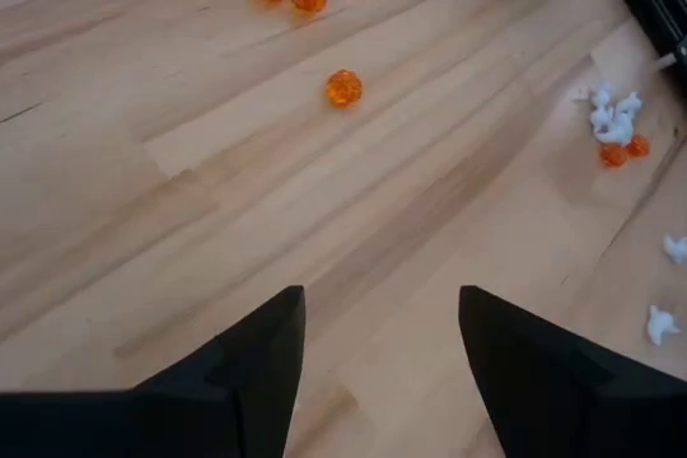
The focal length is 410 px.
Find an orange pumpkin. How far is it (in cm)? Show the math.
Location: (344, 88)
Opposite edges: (344, 69), (344, 108)
Apparent size = 108 - 69 = 39 px
True size ≈ 2.5 cm
Distance = focal length * true size / apparent size = 410 * 2.5 / 39 = 26.3 cm
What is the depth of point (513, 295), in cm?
29.9
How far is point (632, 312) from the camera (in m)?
0.349
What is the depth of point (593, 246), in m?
0.346
